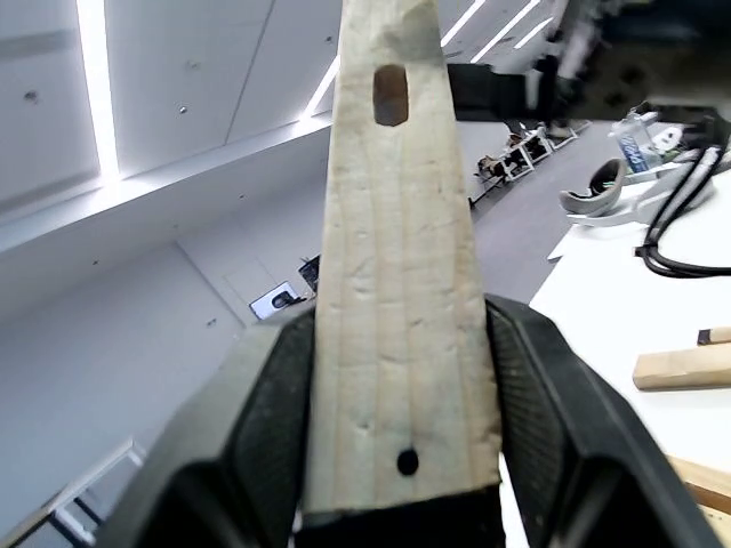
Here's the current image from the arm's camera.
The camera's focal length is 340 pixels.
- the leg at pixel 400,263–the spot at 334,248 distance: 17 mm.
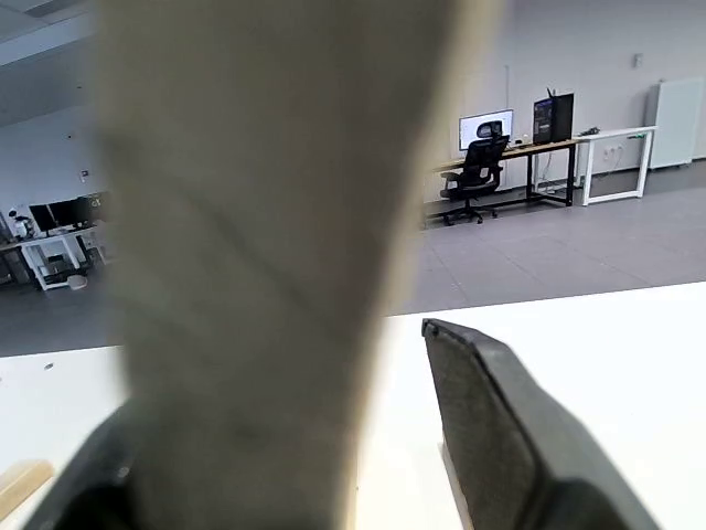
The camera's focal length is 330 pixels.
- the spot at 168,382–the leg at pixel 255,277 distance: 26 mm.
